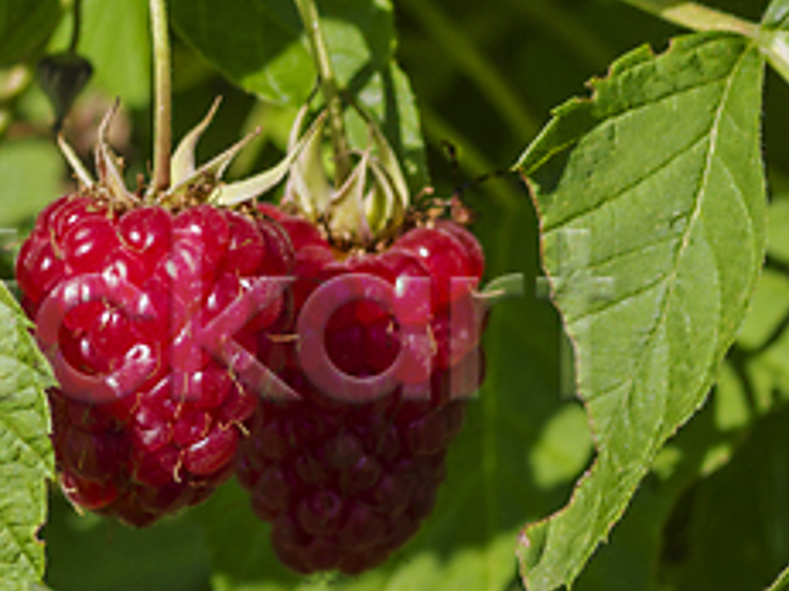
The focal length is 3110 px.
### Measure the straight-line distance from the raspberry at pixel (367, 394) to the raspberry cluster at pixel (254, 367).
0.9 centimetres.

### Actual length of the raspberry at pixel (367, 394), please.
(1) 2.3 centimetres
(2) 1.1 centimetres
1

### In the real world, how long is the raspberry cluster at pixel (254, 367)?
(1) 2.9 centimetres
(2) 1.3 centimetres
1

